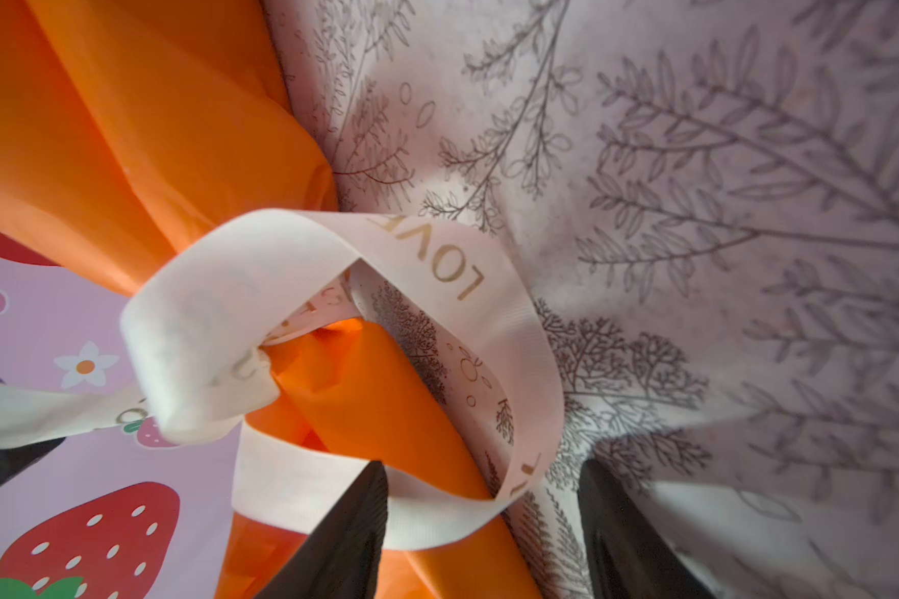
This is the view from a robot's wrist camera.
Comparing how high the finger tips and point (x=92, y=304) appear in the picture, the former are lower.
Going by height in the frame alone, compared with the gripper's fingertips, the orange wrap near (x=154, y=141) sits higher.
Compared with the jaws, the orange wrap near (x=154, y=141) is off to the left.
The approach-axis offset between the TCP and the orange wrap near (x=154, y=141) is 5 cm.
